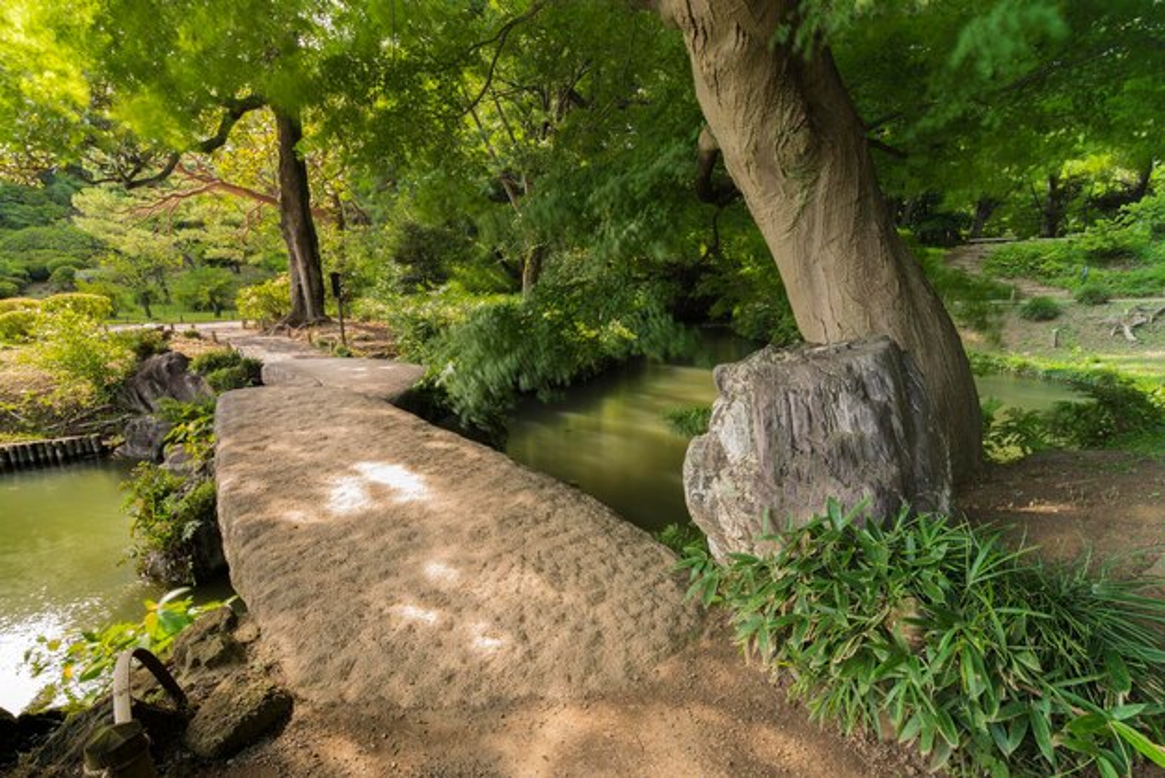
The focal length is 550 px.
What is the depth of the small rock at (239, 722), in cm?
190.5
